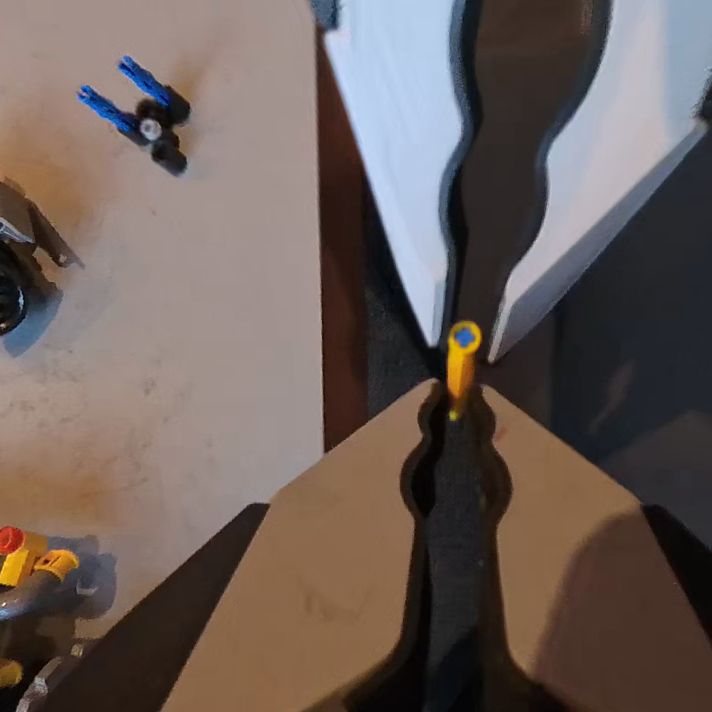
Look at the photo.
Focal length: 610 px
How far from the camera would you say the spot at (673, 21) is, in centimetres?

9.2

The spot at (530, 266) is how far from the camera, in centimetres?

11.7

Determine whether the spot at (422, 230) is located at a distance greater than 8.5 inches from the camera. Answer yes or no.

no

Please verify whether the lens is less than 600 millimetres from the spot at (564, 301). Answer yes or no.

yes

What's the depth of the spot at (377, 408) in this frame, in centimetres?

20.9

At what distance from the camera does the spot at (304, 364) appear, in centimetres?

19.2

